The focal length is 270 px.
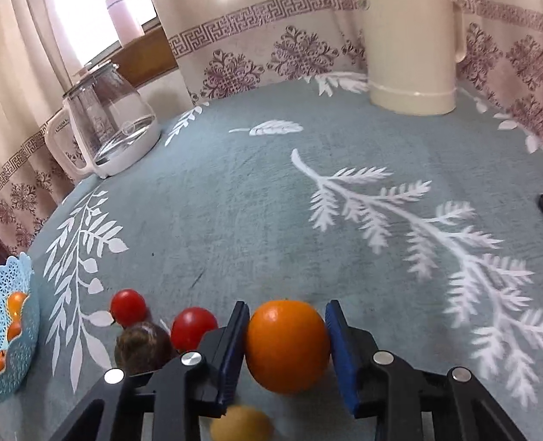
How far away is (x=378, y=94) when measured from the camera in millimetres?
294

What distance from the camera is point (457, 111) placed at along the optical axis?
252mm

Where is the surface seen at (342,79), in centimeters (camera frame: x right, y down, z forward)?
(11.3, -23.5, 38.4)

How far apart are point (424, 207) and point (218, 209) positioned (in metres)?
0.167

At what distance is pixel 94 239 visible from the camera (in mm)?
271

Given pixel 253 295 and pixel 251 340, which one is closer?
pixel 251 340

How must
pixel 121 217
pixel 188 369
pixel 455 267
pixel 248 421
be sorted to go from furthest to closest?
pixel 121 217, pixel 455 267, pixel 248 421, pixel 188 369

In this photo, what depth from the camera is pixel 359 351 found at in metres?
0.073

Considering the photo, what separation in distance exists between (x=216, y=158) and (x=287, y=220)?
0.483ft

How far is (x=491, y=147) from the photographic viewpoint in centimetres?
18.9

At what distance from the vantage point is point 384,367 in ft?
0.206

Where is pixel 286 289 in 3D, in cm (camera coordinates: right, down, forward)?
(0.9, 4.1, 15.4)

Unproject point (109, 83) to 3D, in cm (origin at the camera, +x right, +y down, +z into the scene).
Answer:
(-27.6, -23.6, 34.5)

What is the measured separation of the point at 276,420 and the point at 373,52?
364 mm

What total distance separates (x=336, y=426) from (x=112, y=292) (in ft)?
0.667

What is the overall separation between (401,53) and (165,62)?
1.654 feet

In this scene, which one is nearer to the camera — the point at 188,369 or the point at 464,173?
the point at 188,369

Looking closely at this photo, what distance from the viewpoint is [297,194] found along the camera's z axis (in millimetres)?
211

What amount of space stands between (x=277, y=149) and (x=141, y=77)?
496mm

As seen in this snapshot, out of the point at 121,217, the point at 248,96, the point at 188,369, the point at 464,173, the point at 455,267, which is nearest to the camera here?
the point at 188,369

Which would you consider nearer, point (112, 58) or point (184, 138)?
point (184, 138)

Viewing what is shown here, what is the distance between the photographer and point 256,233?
0.638 feet

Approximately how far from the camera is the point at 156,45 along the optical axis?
46.6cm
